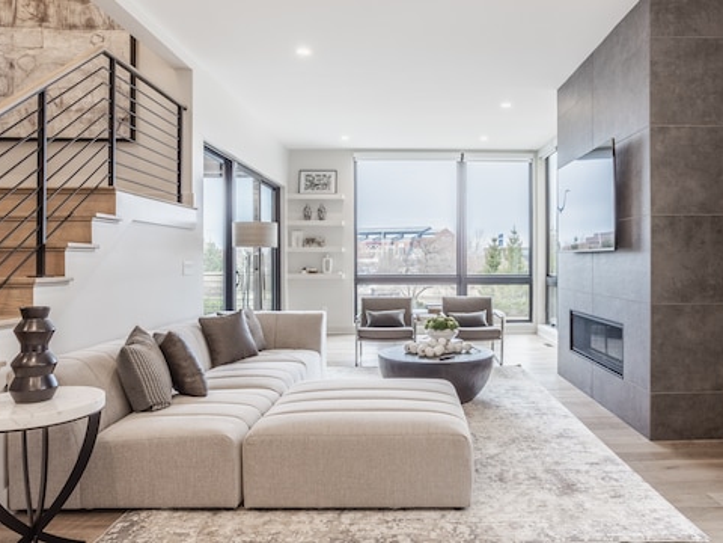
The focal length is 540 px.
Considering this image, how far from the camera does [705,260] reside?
11.0 ft

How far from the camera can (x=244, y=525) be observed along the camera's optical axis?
7.87 ft

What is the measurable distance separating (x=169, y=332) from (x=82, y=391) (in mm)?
943

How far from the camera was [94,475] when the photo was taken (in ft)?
8.37

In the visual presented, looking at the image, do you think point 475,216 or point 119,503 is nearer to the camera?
point 119,503

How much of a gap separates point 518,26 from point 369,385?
9.25 ft

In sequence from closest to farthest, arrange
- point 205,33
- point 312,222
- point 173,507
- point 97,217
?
point 173,507, point 97,217, point 205,33, point 312,222

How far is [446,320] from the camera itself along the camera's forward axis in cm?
447

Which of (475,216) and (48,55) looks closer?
(48,55)

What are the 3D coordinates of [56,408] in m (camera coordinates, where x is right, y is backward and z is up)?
(-1.13, -2.11, -0.51)

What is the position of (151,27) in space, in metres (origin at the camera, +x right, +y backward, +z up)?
(-1.50, -4.03, 1.75)

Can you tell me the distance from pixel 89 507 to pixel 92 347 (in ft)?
2.94

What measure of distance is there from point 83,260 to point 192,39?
2091mm

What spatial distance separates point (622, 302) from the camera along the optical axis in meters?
3.81

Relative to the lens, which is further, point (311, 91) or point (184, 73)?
point (311, 91)

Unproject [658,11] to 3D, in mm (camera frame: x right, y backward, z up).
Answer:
(1927, -3368, 1683)

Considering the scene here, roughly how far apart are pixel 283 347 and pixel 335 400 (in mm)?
2044

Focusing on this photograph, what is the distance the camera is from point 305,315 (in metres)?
4.91

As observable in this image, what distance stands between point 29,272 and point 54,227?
12.5 inches

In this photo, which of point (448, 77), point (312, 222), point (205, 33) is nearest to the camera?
point (205, 33)

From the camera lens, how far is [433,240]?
852 cm

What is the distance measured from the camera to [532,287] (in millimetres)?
8357

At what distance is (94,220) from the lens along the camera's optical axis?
3319 mm
